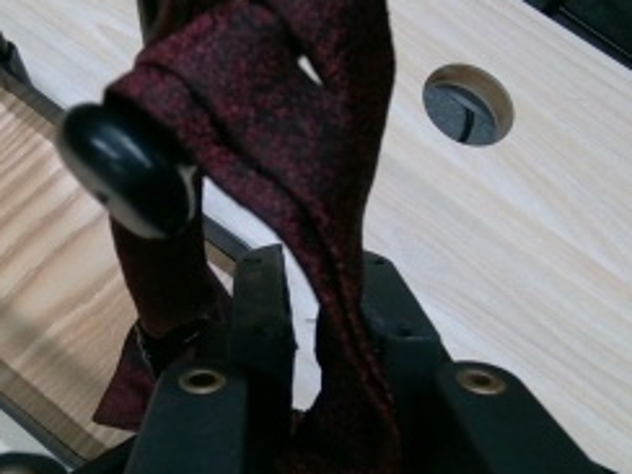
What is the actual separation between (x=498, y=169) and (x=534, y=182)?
0.77 inches

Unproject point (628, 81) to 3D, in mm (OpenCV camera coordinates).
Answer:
(173, -87, 336)

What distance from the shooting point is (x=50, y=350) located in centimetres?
20.3

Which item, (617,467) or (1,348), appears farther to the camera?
(617,467)

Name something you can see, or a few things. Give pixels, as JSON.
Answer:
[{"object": "dark red cloth", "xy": [283, 115]}]

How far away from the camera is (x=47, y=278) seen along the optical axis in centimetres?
21.2

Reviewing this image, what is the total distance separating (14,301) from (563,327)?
0.780ft

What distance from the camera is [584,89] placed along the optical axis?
0.326 m

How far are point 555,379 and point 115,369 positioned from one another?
0.189m

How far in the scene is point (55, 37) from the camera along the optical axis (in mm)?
262

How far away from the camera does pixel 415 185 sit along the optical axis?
10.98 inches

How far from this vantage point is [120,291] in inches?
8.53

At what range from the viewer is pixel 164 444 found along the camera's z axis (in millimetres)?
59

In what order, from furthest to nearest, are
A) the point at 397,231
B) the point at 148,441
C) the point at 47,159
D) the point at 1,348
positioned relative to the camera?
the point at 397,231
the point at 47,159
the point at 1,348
the point at 148,441

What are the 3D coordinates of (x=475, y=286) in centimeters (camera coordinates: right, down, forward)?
(7.2, 2.3, 26.5)

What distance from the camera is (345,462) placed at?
0.079 m

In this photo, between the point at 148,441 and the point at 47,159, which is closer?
the point at 148,441

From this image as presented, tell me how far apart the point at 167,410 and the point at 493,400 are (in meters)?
0.039
